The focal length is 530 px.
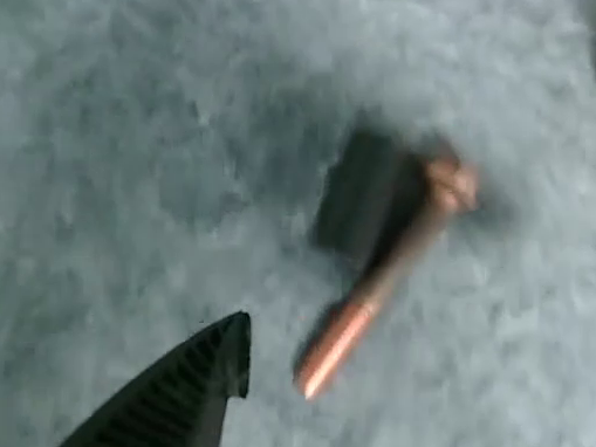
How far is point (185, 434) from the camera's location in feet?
0.291

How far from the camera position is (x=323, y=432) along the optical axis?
0.144 metres

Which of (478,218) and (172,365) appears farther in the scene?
(478,218)

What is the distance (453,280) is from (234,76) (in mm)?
83

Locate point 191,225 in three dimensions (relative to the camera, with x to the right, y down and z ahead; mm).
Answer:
(-29, 0, 144)

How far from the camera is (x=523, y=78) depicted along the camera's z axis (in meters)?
0.149

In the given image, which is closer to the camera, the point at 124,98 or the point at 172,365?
the point at 172,365

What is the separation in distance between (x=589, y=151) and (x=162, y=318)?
127mm

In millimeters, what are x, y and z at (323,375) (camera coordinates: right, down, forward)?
(7, 40, 140)

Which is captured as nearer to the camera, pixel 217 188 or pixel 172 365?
pixel 172 365

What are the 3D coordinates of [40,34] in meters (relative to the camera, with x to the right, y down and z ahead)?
(-0.071, -0.052, 0.145)

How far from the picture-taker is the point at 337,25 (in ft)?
0.486

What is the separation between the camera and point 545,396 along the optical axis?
0.146 meters

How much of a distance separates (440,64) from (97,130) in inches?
3.80

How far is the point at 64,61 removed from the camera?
145 mm

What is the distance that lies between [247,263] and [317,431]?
0.163 ft

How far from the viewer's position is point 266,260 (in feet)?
0.475

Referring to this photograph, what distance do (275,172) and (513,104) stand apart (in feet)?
0.226

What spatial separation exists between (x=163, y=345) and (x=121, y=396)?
50 millimetres

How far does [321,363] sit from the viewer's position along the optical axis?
0.459 ft

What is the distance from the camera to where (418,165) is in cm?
14.1
